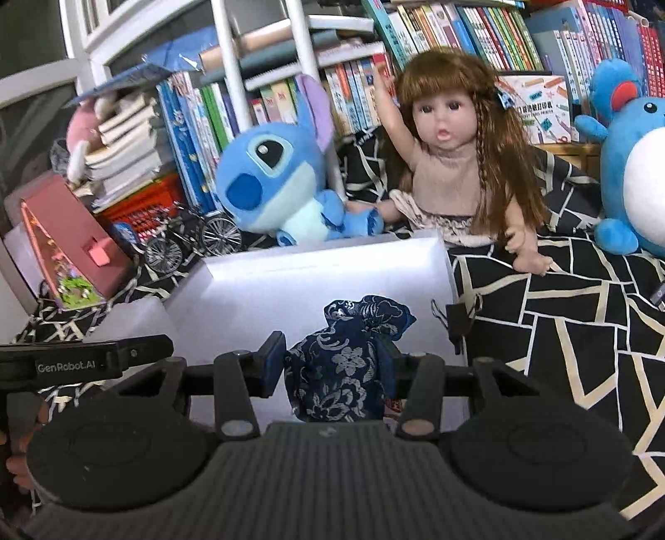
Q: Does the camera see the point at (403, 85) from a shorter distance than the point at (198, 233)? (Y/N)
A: Y
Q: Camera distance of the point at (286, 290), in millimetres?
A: 335 mm
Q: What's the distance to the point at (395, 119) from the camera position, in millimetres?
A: 294 mm
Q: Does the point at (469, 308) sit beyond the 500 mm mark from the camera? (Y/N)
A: N
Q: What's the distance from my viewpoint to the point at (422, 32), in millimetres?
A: 338 mm
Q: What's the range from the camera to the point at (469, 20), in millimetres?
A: 309 mm
